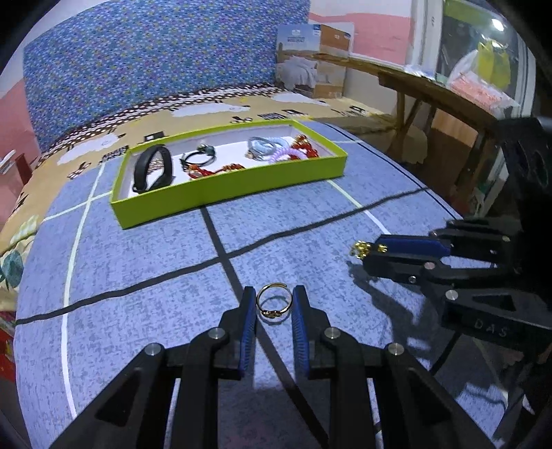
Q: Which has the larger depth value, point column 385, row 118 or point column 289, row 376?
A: point column 385, row 118
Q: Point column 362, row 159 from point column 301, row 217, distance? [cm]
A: 19.8 cm
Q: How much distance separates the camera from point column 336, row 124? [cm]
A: 64.9 cm
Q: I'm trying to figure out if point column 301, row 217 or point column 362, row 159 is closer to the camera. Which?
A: point column 301, row 217
